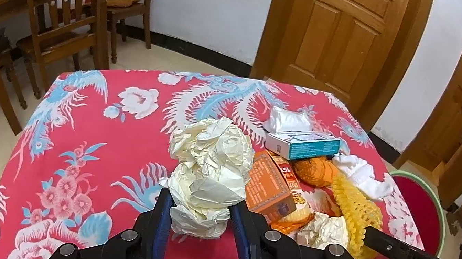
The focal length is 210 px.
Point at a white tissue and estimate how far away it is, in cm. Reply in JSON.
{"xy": [212, 151], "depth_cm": 10.7}
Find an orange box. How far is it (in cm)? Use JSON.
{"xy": [270, 199], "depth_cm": 14.4}
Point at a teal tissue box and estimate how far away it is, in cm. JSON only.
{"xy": [291, 144], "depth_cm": 21.4}
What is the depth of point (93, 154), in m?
0.21
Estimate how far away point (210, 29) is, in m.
1.47
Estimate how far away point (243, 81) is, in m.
0.38
